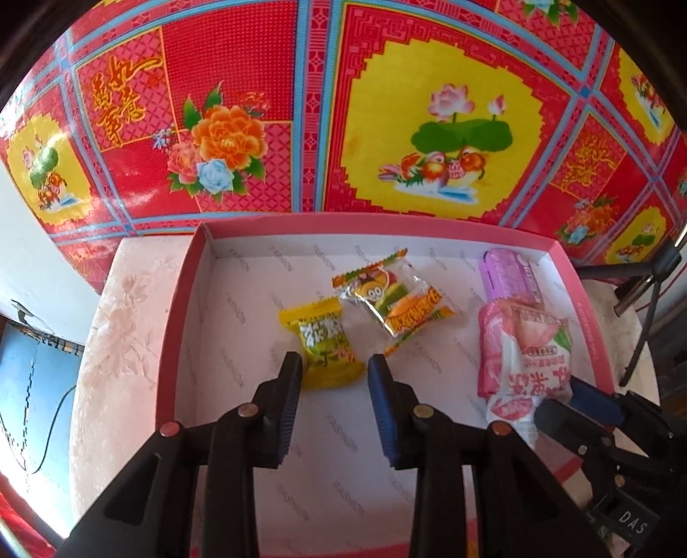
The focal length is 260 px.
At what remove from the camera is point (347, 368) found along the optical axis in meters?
0.113

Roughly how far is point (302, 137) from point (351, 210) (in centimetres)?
5.6

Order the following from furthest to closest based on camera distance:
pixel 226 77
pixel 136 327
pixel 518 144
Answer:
pixel 136 327
pixel 518 144
pixel 226 77

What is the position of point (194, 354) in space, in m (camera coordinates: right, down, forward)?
(-0.071, 0.032, 0.119)

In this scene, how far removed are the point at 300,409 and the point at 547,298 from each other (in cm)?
21.0

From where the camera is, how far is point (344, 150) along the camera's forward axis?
0.400ft

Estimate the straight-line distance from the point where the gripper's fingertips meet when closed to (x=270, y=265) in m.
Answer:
0.068

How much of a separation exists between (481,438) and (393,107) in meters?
0.139

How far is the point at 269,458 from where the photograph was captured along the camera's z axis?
0.066 metres

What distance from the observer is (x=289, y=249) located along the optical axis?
0.515ft

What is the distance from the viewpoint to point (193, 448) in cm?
6.4

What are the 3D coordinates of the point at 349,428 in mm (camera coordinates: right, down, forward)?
(8, 65, 113)

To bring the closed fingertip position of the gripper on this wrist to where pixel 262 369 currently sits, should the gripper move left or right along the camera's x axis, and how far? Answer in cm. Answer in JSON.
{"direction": "left", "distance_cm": 3.5}

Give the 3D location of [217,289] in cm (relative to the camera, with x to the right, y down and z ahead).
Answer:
(-6.7, -0.2, 14.4)

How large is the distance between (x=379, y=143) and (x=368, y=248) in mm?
67

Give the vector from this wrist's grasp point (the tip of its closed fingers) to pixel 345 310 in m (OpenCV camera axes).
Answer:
(0.007, -0.025, 0.014)

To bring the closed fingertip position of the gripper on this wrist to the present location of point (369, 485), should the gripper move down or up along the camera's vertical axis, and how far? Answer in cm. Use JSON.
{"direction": "down", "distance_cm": 5.7}

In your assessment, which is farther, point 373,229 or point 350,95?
point 373,229

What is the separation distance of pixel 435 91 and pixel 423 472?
147 mm

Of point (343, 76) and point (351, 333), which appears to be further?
point (351, 333)

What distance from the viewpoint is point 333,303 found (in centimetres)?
13.2

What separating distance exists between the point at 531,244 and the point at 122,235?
0.339m

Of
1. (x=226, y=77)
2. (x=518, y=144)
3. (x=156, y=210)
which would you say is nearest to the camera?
(x=226, y=77)

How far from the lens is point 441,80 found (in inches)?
3.26

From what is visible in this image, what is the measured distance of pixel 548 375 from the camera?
0.338 ft

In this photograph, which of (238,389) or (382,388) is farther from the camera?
(238,389)

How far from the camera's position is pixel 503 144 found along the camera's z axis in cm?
10.6
